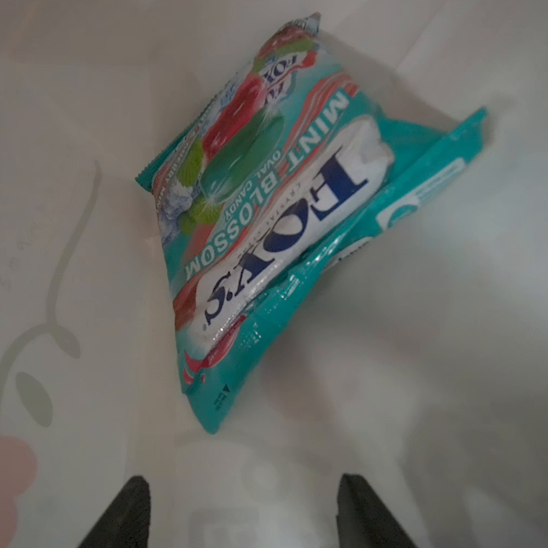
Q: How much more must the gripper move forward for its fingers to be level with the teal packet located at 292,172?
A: It's 3.0 inches.
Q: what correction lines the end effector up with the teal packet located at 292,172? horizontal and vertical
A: Just 0.8 inches right and 2.4 inches up.
